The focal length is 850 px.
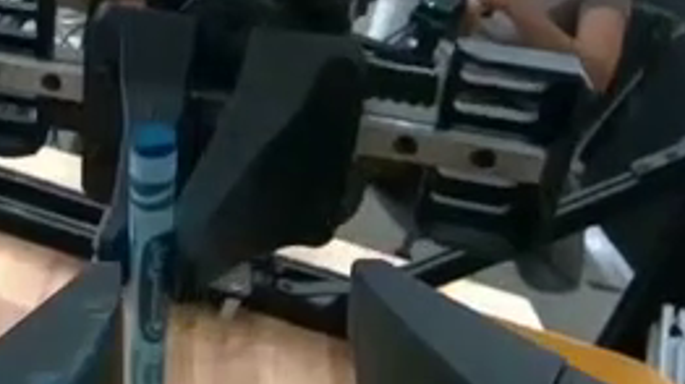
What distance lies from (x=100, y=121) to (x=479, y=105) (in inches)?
4.04

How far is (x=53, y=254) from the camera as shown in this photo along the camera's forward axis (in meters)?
0.64

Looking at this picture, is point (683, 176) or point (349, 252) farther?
point (349, 252)

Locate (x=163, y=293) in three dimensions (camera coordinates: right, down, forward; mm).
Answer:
(-36, 21, 169)

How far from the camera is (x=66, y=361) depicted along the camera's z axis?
7.3cm

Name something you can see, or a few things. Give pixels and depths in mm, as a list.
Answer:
- blue crayon (150, 246): 166 mm

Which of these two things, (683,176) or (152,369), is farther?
(683,176)

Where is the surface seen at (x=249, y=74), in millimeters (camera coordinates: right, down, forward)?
(-24, -29, 211)

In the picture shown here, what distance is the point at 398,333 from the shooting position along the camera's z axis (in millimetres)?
90

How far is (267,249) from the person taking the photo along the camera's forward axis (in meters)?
0.22

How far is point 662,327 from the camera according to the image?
0.69m

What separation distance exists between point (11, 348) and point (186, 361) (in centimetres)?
52.7

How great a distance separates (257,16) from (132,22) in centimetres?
3.7

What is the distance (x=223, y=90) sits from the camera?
0.753ft

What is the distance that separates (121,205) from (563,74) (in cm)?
11.7

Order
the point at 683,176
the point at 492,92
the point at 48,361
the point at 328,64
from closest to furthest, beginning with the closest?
the point at 48,361
the point at 328,64
the point at 492,92
the point at 683,176

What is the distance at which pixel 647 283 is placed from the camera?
0.70 metres

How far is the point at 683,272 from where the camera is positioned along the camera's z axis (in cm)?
69.1
